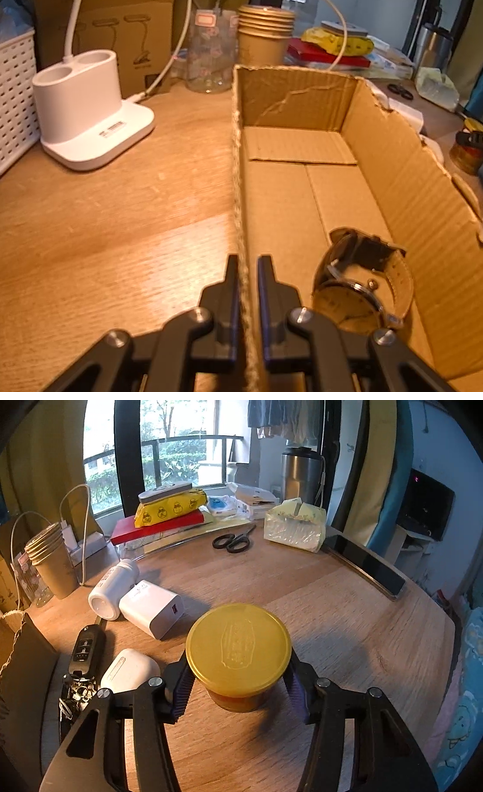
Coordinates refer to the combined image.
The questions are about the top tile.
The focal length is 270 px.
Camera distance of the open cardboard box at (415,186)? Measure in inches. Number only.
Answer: 6.1
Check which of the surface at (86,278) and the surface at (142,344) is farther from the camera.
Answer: surface at (86,278)
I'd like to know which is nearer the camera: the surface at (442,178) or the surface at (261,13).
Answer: surface at (442,178)
